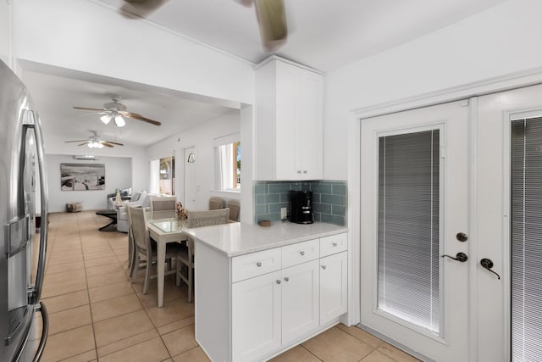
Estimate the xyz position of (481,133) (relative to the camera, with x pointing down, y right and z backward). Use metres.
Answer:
(-0.31, 1.37, -1.62)

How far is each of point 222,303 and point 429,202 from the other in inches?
66.3

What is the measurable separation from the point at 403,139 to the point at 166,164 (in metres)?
7.64

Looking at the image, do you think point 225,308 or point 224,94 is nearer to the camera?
point 225,308

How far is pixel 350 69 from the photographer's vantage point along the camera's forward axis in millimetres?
2314

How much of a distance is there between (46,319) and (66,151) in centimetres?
904

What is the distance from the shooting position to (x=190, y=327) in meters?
2.26

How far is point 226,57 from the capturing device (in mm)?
2199

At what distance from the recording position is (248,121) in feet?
8.10

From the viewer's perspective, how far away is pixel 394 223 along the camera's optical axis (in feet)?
6.92

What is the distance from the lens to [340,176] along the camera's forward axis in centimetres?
237

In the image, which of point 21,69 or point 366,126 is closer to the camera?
point 21,69

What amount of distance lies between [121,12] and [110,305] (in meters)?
2.70

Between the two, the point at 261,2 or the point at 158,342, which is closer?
the point at 261,2

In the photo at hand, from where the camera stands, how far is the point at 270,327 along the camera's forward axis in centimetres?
176

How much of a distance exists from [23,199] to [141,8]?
1.18 meters

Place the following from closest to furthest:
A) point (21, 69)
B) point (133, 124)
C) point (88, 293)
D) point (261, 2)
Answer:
1. point (261, 2)
2. point (21, 69)
3. point (88, 293)
4. point (133, 124)

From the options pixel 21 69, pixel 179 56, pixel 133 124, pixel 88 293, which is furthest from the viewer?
pixel 133 124

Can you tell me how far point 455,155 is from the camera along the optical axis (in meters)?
1.75

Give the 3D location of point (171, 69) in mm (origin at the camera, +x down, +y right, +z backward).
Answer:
(-852, -758, -1898)

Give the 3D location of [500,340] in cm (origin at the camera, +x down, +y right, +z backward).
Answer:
(99, 143, -155)

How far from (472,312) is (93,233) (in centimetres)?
693

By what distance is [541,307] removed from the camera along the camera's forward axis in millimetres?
1440
